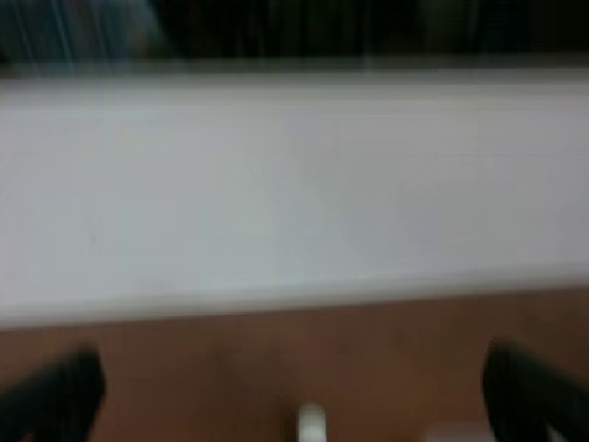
- What is the distance between the camera and the surface at (148,110)? Answer in millimeters.
- around 504 mm
- From where this photo was taken, how far away is the surface at (545,20)? Answer in millimeters.
- around 548 mm
- Figure out whether the surface at (43,424) or the surface at (110,170) is nearer the camera.
- the surface at (43,424)
- Which is farther away in this picture, the surface at (319,340) or the surface at (46,142)?
- the surface at (319,340)
